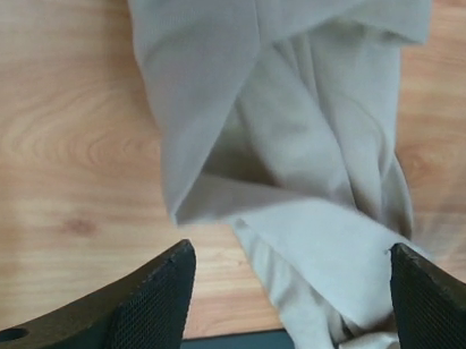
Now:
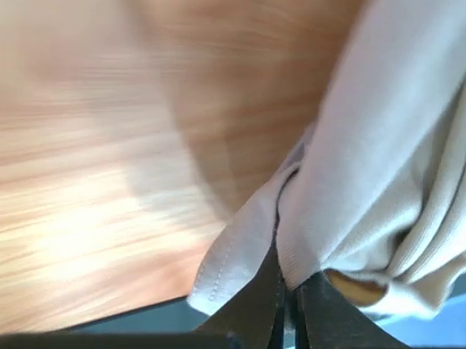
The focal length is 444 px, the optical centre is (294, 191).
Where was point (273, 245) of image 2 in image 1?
moved
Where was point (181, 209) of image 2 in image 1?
[222, 263]
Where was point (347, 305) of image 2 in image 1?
on the gripper
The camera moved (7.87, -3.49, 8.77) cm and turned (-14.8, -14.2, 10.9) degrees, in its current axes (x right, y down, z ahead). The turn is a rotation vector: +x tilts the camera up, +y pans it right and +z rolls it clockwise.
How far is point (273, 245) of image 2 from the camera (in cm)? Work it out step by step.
Match in image 1: it moved, so can't triangulate
Depth by eye ≈ 13.5 cm
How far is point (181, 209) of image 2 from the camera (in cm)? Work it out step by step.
Match in image 1: (222, 263)
Lens distortion: small
With the camera's turn undone = (222, 263) rotated by (14.8, 14.2, -10.9) degrees = (337, 149)
Shift in x = 337 - 181 = 156 px
Pixels from centre = 337 - 294 = 43 px
Depth = (focal length × move right - pixels from centre × move ahead) / shift = (444 × 7.87 - 43 × 8.77) / 156 = (3494.28 - 377.11) / 156 = 3117.17 / 156 = 20.0 cm
